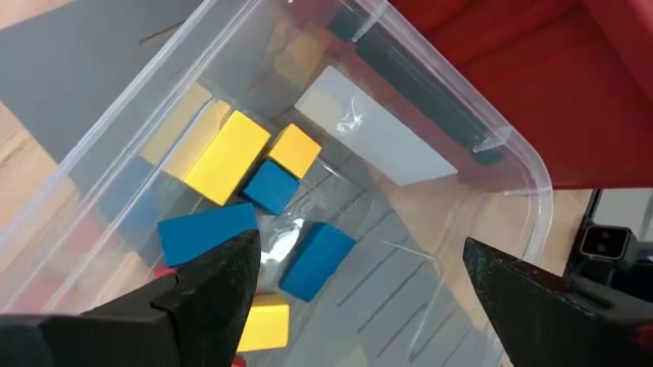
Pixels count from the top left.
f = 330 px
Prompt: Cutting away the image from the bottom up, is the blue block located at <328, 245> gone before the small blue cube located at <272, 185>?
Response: Yes

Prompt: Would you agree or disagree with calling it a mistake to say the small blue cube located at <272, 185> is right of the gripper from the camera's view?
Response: Agree

